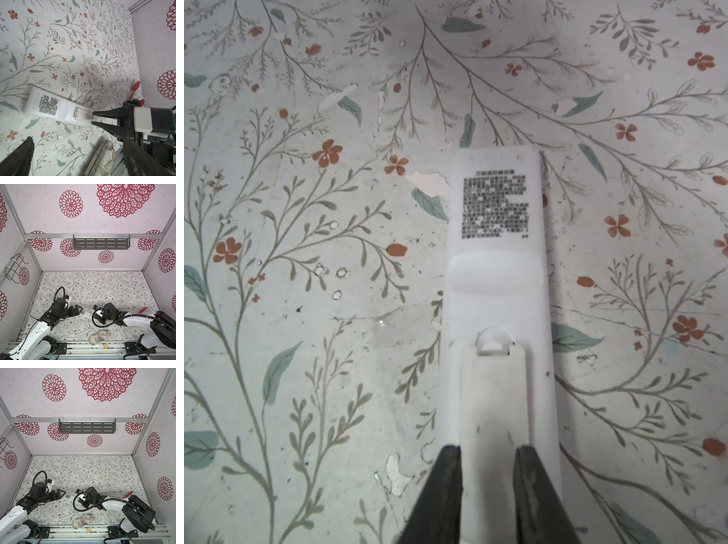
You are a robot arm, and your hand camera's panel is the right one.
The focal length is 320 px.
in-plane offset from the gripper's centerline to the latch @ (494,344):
0.4 cm right / 0.6 cm up.
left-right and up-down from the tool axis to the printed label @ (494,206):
0.5 cm right / 4.6 cm up.
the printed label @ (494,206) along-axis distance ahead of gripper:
9.5 cm.
